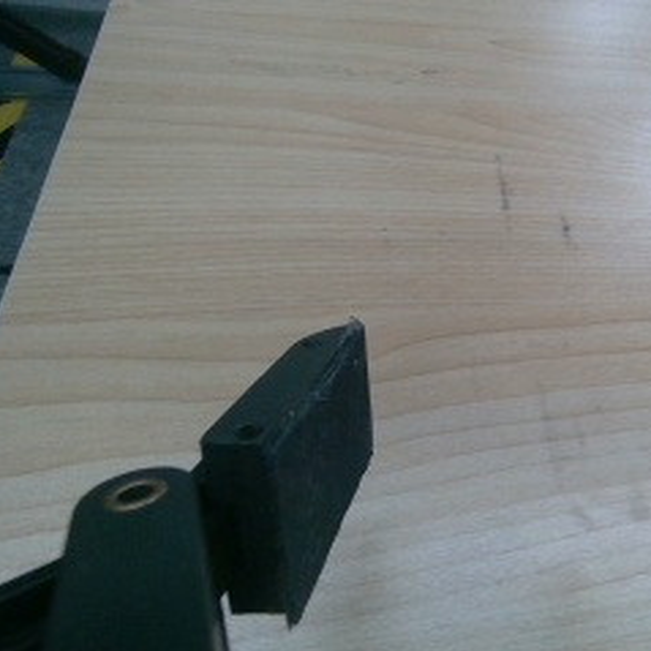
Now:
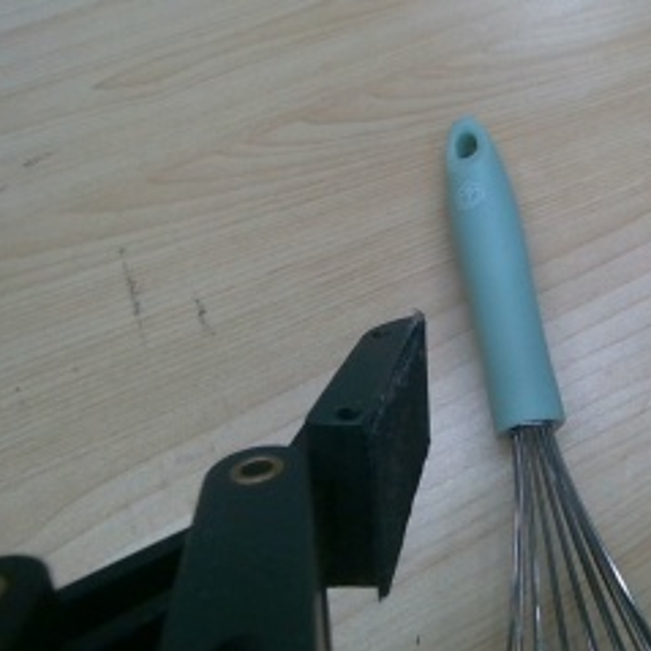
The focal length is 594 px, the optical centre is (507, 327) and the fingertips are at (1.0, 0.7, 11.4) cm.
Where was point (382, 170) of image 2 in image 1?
out of view
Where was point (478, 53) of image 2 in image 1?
out of view
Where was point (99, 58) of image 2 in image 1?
[497, 25]
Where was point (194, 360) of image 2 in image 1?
[555, 264]
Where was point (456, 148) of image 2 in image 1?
out of view
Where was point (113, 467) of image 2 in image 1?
[464, 325]
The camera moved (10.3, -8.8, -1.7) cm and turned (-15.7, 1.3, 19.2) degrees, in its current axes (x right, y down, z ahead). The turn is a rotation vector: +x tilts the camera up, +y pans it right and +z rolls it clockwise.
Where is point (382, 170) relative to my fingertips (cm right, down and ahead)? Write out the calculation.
Match in image 1: out of view, so can't triangulate
Depth ≈ 23.2 cm
Right of the camera = (x - centre x) · depth / focal length = (382 - 507) · 23.2 / 594 = -4.9 cm
Down from the camera = (y - centre y) · depth / focal length = (170 - 327) · 23.2 / 594 = -6.1 cm
From the fingertips = (right, down, depth) - fingertips = (-4.9, -6.1, 23.2) - (1.0, 0.7, 11.4) = (-5.9, -6.8, 11.8) cm
Between the fingers? no
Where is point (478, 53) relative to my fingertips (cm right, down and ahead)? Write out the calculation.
Match in image 1: out of view, so can't triangulate
Depth ≈ 25.4 cm
Right of the camera = (x - centre x) · depth / focal length = (478 - 507) · 25.4 / 594 = -1.2 cm
Down from the camera = (y - centre y) · depth / focal length = (53 - 327) · 25.4 / 594 = -11.7 cm
From the fingertips = (right, down, depth) - fingertips = (-1.2, -11.7, 25.4) - (1.0, 0.7, 11.4) = (-2.2, -12.4, 14.0) cm
Between the fingers? no
